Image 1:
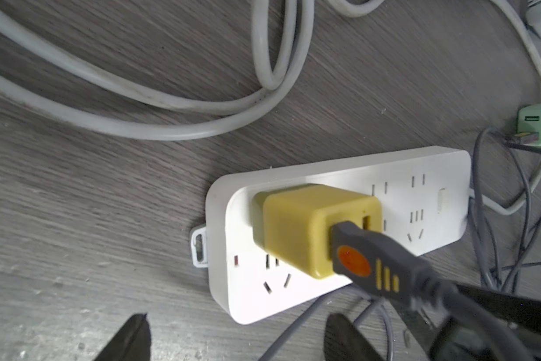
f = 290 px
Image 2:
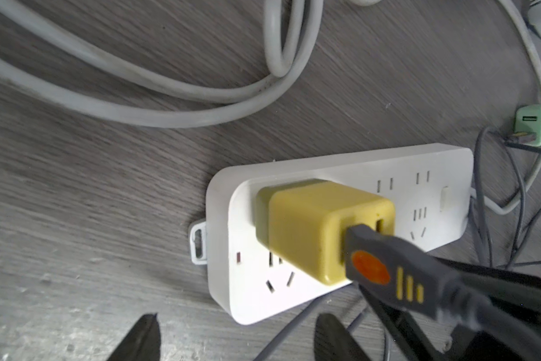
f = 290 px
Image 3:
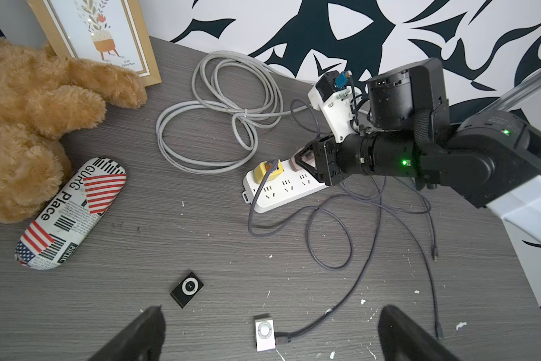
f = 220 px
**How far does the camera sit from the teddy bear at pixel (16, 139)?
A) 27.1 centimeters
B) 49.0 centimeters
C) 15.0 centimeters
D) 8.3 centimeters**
A

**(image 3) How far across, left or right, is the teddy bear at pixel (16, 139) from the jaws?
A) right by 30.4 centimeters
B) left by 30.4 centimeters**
B

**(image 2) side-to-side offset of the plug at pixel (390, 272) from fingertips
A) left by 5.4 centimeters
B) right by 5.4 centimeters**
B

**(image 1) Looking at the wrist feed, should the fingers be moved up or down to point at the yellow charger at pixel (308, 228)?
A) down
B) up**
B

